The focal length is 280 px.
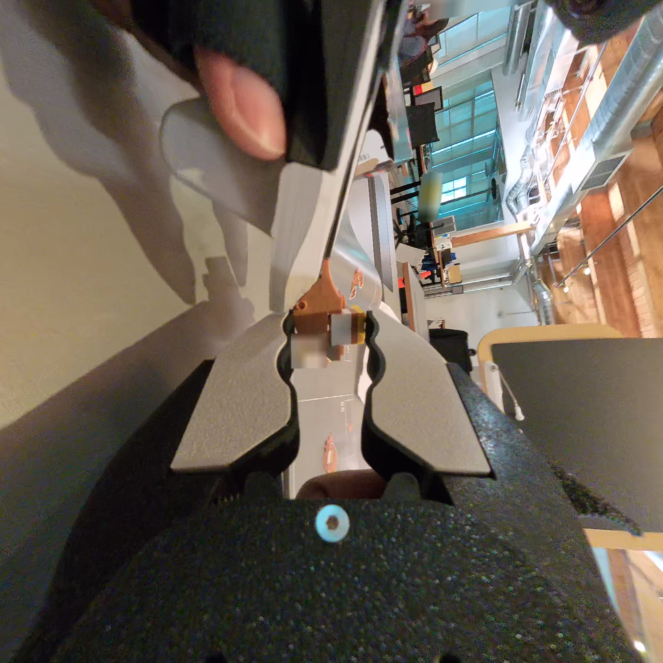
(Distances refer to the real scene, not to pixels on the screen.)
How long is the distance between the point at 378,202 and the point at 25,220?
0.546 metres

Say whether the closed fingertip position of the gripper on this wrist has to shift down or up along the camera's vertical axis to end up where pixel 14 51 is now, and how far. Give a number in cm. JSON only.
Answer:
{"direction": "up", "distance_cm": 7.8}

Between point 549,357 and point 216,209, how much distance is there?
0.561 metres

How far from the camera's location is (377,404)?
0.078 metres

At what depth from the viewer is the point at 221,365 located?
0.090 meters

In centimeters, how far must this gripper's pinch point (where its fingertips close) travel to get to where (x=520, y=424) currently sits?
47.8

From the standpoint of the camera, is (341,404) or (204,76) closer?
(204,76)

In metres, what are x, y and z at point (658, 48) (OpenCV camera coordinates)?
(2.574, -2.231, 2.191)

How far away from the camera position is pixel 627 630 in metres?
4.133

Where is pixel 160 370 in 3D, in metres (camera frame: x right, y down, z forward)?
(-0.072, 0.017, 0.117)

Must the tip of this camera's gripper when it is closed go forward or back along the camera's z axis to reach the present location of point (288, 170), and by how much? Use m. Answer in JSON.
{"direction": "back", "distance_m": 0.064}

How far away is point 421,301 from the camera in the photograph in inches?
87.06

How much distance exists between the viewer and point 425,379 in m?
0.087

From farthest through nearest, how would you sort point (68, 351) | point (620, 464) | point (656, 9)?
point (656, 9)
point (620, 464)
point (68, 351)

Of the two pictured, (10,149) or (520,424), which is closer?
(10,149)

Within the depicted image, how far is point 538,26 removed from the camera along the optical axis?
14.381 ft

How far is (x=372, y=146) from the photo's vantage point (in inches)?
10.58

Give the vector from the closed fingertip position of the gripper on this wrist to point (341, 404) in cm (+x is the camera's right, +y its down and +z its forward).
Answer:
(1.0, 8.1, 12.8)

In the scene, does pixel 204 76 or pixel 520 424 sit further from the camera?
pixel 520 424

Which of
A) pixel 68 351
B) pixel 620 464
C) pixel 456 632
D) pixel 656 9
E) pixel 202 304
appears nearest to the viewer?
pixel 456 632

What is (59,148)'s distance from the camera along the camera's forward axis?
95 millimetres

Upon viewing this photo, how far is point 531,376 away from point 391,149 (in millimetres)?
432

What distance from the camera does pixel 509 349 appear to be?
1.633ft

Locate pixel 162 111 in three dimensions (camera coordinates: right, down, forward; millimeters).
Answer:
(-81, -105, 133)

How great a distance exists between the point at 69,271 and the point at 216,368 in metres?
0.060

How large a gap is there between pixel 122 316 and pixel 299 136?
0.091 m

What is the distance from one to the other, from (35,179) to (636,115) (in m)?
4.592
